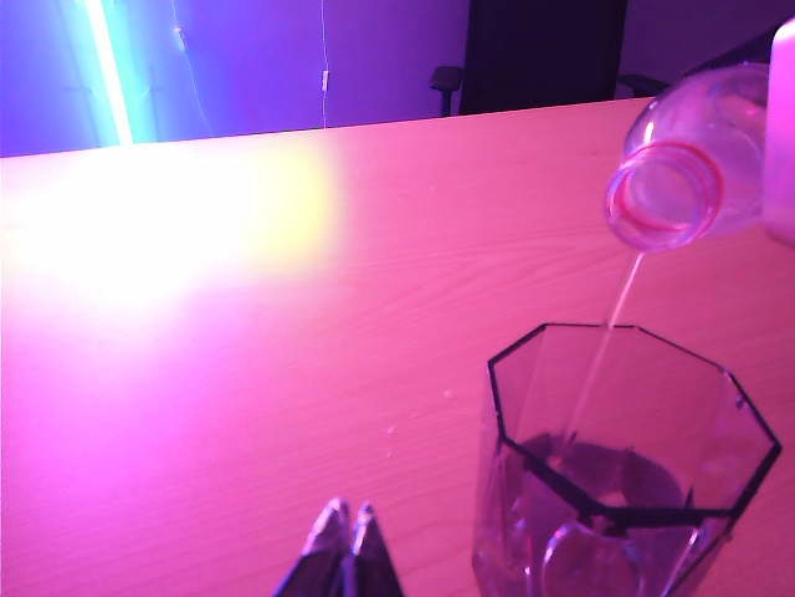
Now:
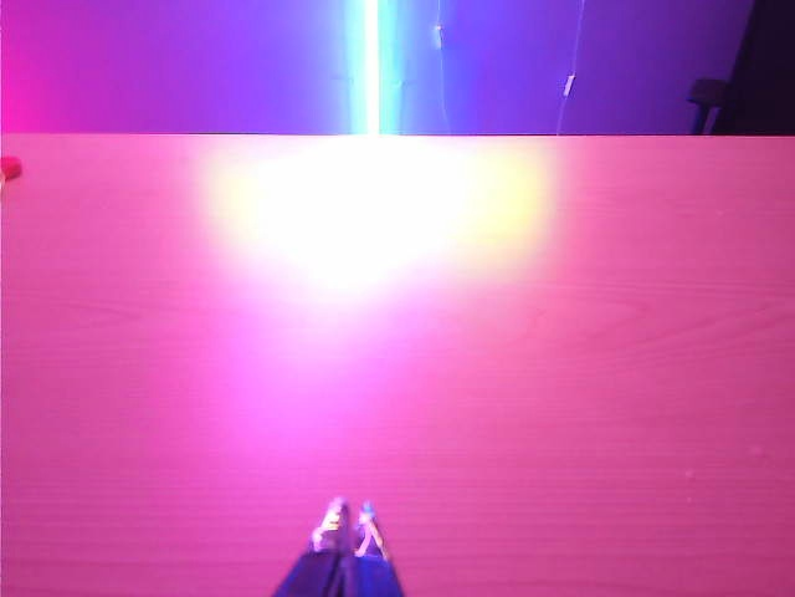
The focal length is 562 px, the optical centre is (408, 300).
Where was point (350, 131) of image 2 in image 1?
[100, 143]
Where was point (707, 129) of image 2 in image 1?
[454, 110]
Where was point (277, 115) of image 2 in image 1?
[5, 137]
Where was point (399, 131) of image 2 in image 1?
[156, 138]
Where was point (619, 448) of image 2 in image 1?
[331, 424]
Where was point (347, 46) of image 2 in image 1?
[75, 54]
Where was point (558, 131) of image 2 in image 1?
[324, 124]
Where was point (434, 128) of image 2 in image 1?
[194, 132]
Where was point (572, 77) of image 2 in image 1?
[326, 73]
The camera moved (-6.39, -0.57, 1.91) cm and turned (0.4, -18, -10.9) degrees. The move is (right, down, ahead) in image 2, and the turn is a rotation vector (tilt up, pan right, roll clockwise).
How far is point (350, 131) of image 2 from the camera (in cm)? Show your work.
Same point in image 1: (100, 143)
Lens distortion: small
Corrected for the turn = (100, 143) rotated by (-0.4, 18, 10.9) degrees = (331, 129)
Shift in x = 331 − 350 = -19 px
Pixels from centre = 331 − 408 = -77 px
Depth = (focal length × move right − pixels from centre × move ahead) / shift = (562 × (-6.39) − (-77) × 1.91) / (-19) = (-3591.18 − (-147.07)) / (-19) = -3444.11 / (-19) = 181.3 cm
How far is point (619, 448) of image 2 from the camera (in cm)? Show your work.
Same point in image 1: (331, 424)
Lens distortion: small
Corrected for the turn = (331, 424) rotated by (-0.4, 18, 10.9) degrees = (485, 428)
Shift in x = 485 − 619 = -134 px
Pixels from centre = 485 − 408 = 77 px
Depth = (focal length × move right − pixels from centre × move ahead) / shift = (562 × (-6.39) − 77 × 1.91) / (-134) = (-3591.18 − 147.07) / (-134) = -3738.25 / (-134) = 27.9 cm
